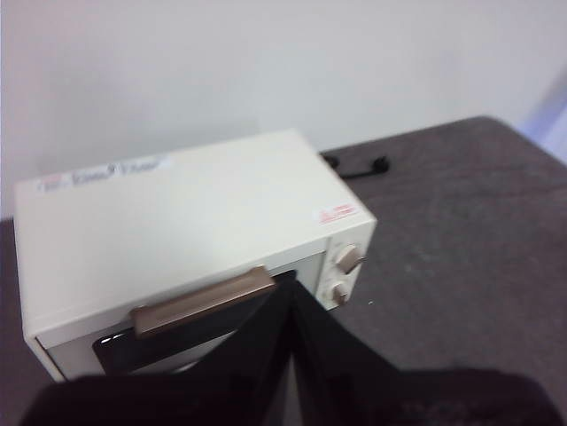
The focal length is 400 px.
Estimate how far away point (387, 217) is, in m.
0.776
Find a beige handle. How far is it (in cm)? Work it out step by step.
Position in the image: (205, 301)
Endpoints: (133, 324), (271, 276)
Apparent span = √((271 − 133)² + (324 − 276)²) = 146 px
True span ≈ 13.5 cm
Distance from the camera = focal length × true span / apparent span = 400 × 13.5 / 146 = 37.0 cm
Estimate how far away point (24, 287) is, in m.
0.359
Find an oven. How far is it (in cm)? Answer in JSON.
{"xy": [195, 232], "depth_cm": 42.4}
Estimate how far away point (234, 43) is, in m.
0.653
